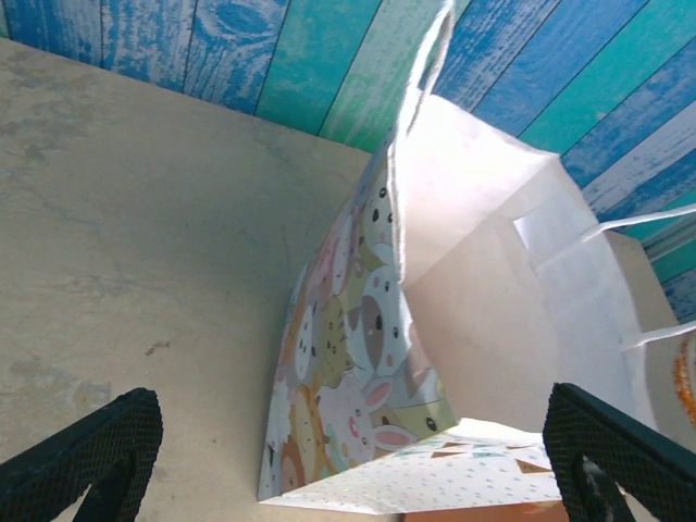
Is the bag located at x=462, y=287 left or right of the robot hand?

right

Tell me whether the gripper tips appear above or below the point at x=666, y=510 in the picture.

above

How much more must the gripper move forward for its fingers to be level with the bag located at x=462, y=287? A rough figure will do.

24 cm

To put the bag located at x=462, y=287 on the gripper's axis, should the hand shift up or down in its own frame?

down

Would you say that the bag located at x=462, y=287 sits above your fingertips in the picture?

yes

